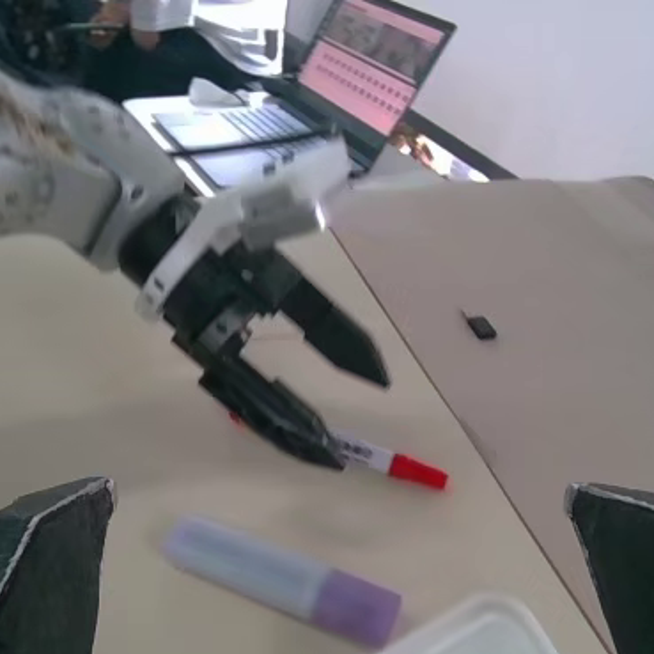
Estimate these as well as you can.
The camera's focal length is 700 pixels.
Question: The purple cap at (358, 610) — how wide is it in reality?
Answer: Probably around 2.4 cm.

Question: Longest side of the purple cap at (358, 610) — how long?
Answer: Estimated 3.5 cm.

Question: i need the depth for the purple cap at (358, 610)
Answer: Maybe 29.8 cm.

